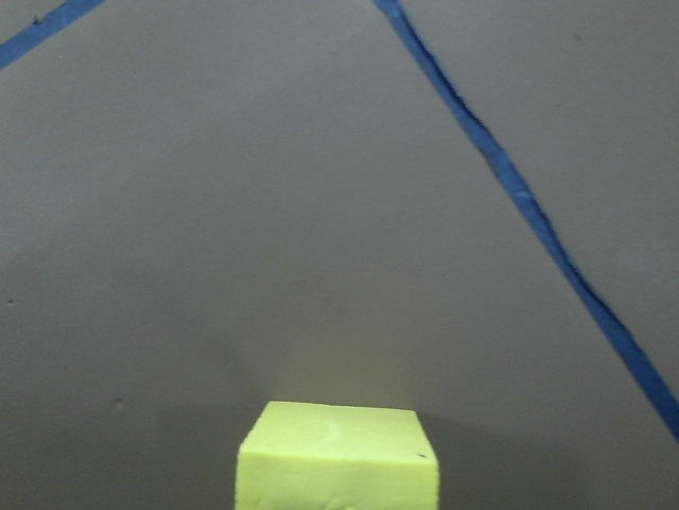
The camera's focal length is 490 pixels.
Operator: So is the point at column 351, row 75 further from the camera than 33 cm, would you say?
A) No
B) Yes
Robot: A)
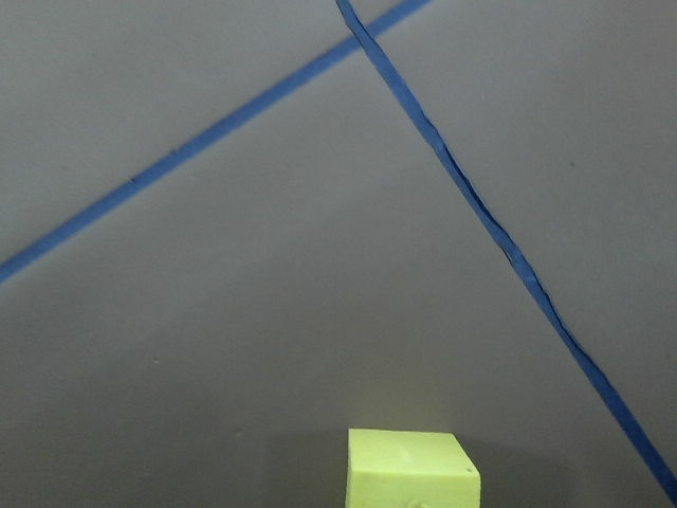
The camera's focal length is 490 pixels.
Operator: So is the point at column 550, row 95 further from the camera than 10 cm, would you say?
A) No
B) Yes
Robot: B)
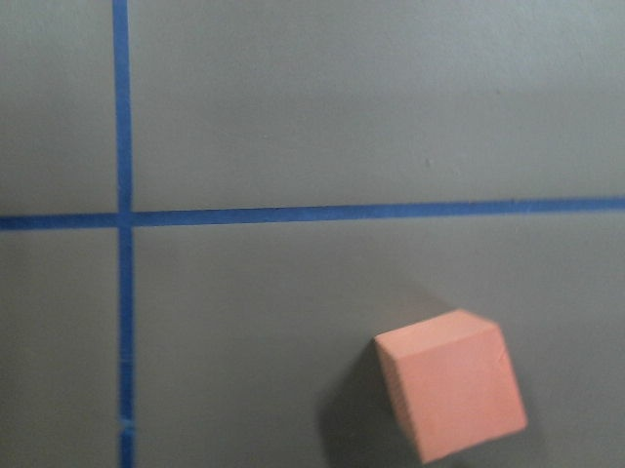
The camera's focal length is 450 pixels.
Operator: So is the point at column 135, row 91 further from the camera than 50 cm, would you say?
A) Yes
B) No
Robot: B)
